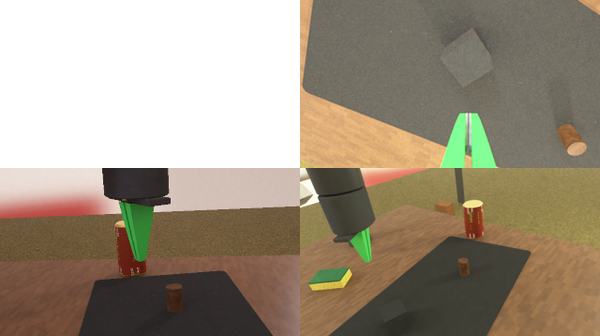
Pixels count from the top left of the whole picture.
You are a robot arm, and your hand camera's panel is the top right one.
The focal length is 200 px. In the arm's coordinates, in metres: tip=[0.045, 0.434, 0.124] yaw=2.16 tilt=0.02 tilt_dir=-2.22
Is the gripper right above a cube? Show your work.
Cube: at (467, 58)
Going straight down, the gripper lands at: (469, 55)
Gap right in the image ~ -0.003 m
Gap up in the image ~ -0.004 m
Image right, in the arm's axes = (cos(yaw), sin(yaw)) = (cos(2.16), sin(2.16)) = (-0.556, 0.831)
Image up, in the arm's axes = (-sin(yaw), cos(yaw)) = (-0.831, -0.556)
Move = gap right * image right + gap up * image up = -0.003 * (-0.556, 0.831) + (-0.004) * (-0.831, -0.556) = (0.005, 0.000) m
New position = tip + move = (0.045, 0.434) + (0.005, 0.000) = (0.050, 0.434) m
Length of the move = sqrt(0.005**2 + 0.000**2) = 0.005 m
Lined up (within 0.02 m)? 0.005 < 0.02, so yes
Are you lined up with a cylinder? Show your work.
Cylinder: at (571, 140)
Going straight down, the gripper lands at: (469, 55)
Gap right in the image ~ 0.157 m
Gap up in the image ~ -0.137 m
Image right, in the arm's axes = (cos(yaw), sin(yaw)) = (cos(2.16), sin(2.16)) = (-0.556, 0.831)
Image up, in the arm's axes = (-sin(yaw), cos(yaw)) = (-0.831, -0.556)
Move = gap right * image right + gap up * image up = 0.157 * (-0.556, 0.831) + (-0.137) * (-0.831, -0.556) = (0.027, 0.207) m
New position = tip + move = (0.045, 0.434) + (0.027, 0.207) = (0.072, 0.641) m
Length of the move = sqrt(0.027**2 + 0.207**2) = 0.209 m
Lined up (within 0.02 m)? 0.209 >= 0.02, so no
